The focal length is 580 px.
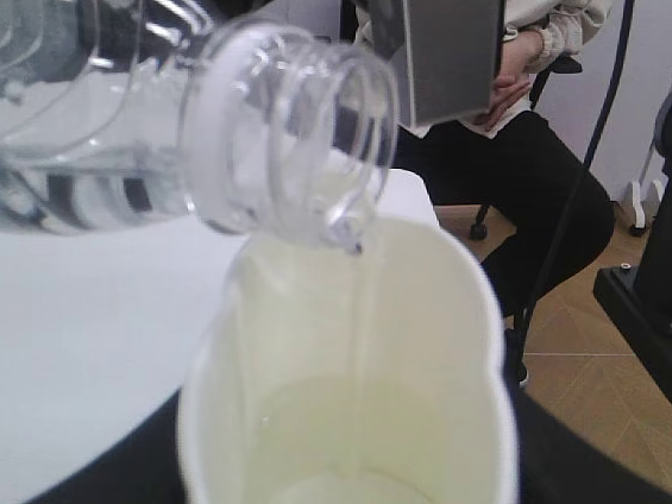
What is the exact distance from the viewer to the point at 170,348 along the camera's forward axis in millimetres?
410

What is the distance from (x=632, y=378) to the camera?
4.301ft

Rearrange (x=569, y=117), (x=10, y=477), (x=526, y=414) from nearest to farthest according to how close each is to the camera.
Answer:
(x=526, y=414) → (x=10, y=477) → (x=569, y=117)

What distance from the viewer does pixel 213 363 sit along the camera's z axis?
11.0 centimetres

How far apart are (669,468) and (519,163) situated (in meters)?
0.638

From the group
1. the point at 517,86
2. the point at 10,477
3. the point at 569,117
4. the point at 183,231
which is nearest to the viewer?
the point at 10,477

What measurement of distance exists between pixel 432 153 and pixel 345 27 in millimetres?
527

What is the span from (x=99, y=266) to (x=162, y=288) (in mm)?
64

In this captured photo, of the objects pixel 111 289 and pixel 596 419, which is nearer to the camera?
pixel 111 289

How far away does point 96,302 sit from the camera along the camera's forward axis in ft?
1.475

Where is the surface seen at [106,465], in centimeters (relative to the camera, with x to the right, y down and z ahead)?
(-3.0, 2.8, 7.8)

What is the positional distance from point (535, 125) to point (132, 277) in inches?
37.92

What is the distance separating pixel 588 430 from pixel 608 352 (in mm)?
266

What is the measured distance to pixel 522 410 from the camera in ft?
0.298

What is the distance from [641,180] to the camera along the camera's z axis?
208.1cm

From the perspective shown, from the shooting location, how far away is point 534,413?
0.295 ft

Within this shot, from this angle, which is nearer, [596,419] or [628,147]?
[596,419]

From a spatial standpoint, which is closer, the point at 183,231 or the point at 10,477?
the point at 10,477

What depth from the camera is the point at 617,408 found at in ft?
4.057

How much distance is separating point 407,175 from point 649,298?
1.092 ft

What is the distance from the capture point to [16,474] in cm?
32.4

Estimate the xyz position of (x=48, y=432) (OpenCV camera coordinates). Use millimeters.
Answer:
(-168, 105, 348)

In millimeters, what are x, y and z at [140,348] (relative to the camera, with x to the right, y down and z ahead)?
(-135, 67, 409)
